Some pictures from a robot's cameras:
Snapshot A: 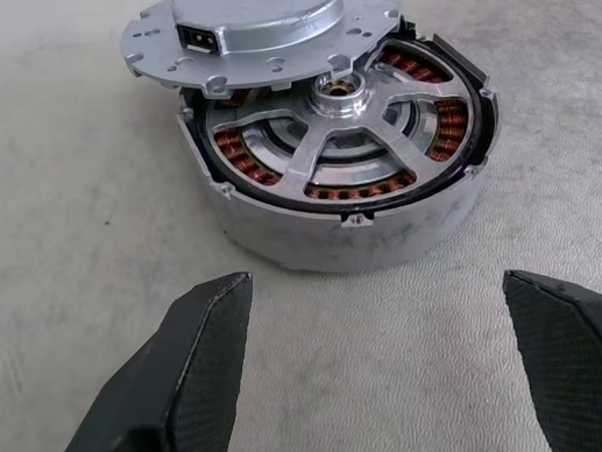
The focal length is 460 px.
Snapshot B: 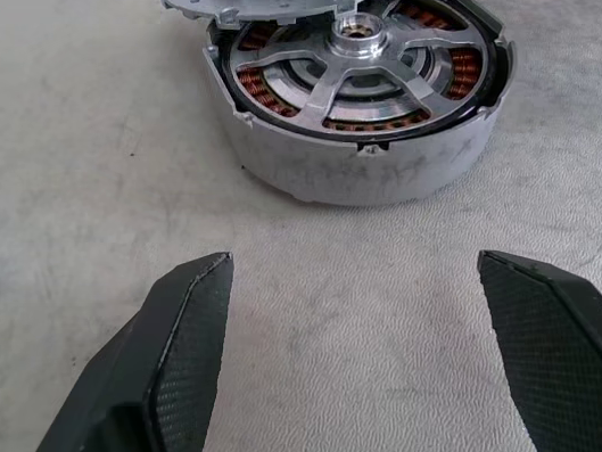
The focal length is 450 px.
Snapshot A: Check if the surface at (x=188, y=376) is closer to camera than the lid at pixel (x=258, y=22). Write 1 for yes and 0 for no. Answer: 1
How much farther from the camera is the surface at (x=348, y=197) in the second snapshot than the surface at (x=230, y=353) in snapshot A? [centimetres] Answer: 3.3
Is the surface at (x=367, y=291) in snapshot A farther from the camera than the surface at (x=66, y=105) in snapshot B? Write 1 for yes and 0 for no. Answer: 0
